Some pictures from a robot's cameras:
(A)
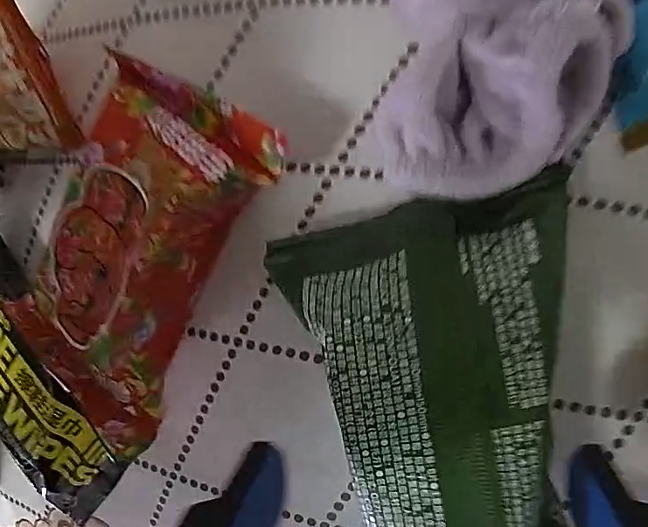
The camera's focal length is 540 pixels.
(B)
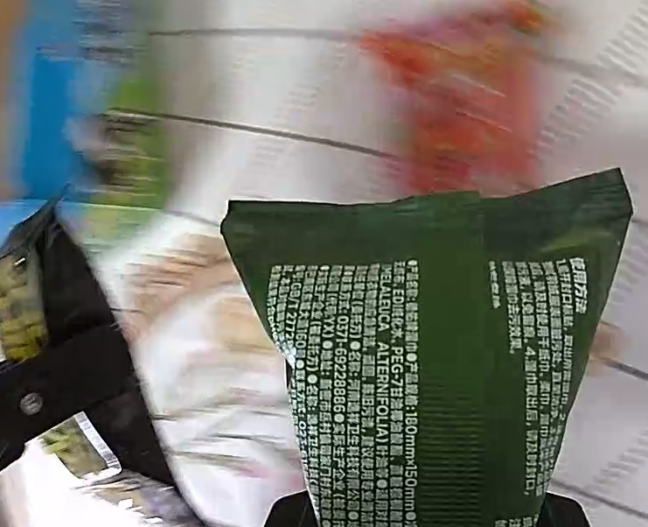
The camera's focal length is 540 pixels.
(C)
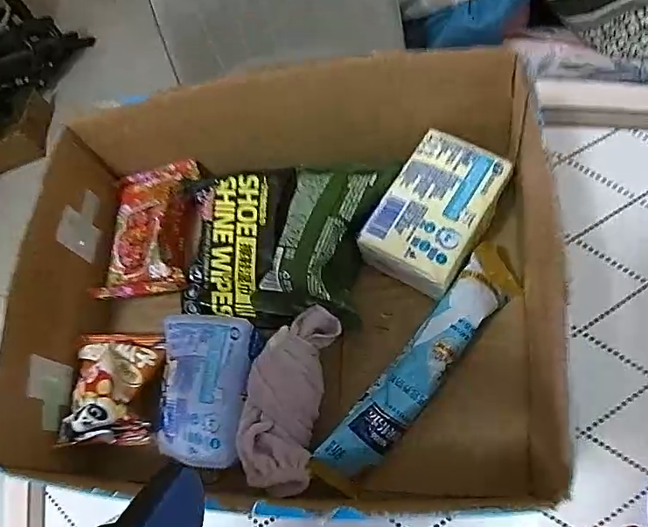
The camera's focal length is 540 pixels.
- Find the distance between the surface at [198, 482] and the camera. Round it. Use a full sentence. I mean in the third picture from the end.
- In camera coordinates, the surface at [198, 482] has a depth of 24 centimetres.
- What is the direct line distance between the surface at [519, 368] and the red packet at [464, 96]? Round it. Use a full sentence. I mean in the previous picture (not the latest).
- Measured point to point, the surface at [519, 368] and the red packet at [464, 96] are 11 centimetres apart.
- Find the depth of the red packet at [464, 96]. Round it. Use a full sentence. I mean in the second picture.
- From the lens, the red packet at [464, 96] is about 16 centimetres away.
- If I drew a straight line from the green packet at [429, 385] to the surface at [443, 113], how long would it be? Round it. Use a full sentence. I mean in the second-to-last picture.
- A straight line from the green packet at [429, 385] to the surface at [443, 113] would be 12 centimetres long.
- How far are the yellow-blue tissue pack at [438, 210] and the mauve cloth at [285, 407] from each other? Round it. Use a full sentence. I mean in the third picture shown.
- The yellow-blue tissue pack at [438, 210] and the mauve cloth at [285, 407] sit about 15 centimetres from each other.
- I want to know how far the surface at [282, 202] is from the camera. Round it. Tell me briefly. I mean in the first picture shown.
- The surface at [282, 202] sits 23 centimetres from the camera.
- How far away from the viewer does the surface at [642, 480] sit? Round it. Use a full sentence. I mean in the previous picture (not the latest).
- Measured from the camera, the surface at [642, 480] is 13 centimetres away.
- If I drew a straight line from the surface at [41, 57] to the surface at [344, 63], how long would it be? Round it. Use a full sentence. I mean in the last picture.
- A string stretched from the surface at [41, 57] to the surface at [344, 63] would measure 180 centimetres.
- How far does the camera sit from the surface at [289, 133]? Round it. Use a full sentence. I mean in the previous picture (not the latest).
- The camera is separated from the surface at [289, 133] by 20 centimetres.
